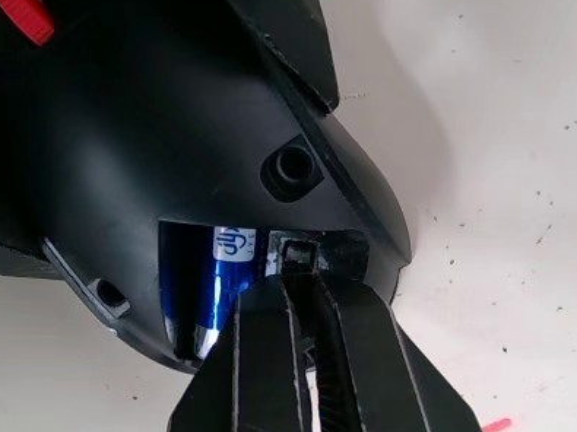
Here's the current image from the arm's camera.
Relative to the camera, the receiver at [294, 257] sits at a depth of 10.5 cm.
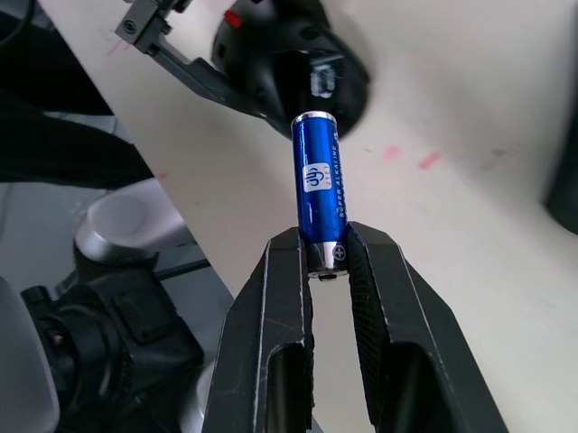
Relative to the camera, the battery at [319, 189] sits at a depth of 9.8 cm.
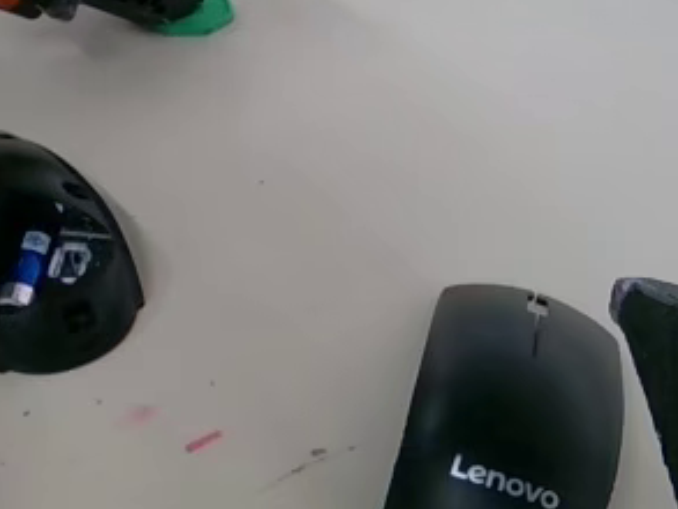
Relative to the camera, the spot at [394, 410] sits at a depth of 26.6 cm.
